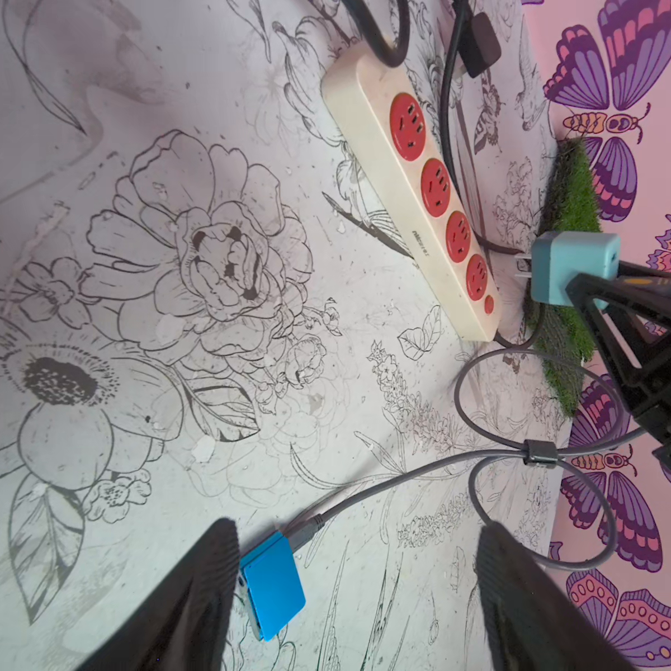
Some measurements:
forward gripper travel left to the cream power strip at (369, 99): 0.181 metres.
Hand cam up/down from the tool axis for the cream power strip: Up.
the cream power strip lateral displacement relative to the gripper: Right: 0.005 metres.
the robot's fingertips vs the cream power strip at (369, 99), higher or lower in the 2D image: Lower.
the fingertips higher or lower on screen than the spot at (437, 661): Higher.
